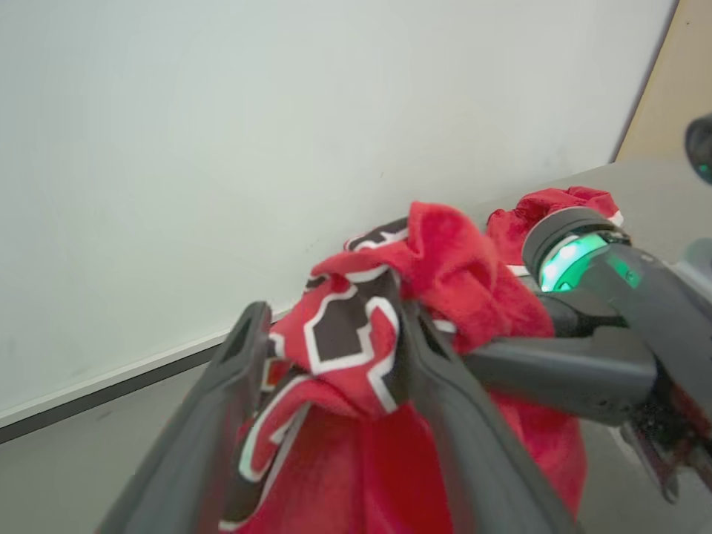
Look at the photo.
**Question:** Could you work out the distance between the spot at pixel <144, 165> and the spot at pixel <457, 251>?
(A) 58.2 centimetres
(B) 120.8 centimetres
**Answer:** A

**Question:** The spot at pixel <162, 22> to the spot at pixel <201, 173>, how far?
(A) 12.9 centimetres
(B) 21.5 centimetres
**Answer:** B

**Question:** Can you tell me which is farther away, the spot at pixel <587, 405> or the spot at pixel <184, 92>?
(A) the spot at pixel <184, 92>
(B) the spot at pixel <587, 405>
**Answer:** A

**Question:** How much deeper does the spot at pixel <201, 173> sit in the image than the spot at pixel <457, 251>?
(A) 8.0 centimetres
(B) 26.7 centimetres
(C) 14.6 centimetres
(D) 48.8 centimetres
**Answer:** D

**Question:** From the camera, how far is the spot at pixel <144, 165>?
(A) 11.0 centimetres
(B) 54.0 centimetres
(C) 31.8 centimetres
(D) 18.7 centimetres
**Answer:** B

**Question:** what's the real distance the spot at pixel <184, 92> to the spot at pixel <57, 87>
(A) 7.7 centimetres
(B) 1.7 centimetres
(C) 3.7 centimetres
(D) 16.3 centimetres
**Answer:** D

